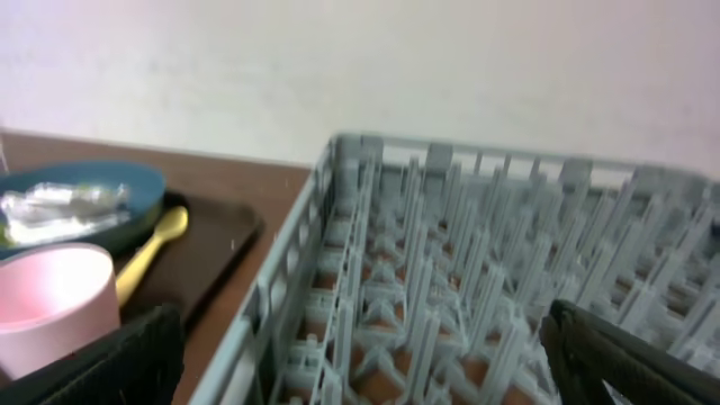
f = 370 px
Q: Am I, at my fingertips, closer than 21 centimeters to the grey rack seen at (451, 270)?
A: No
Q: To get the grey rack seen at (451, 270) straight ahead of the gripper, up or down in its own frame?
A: Down
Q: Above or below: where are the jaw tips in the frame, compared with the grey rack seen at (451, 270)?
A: Below
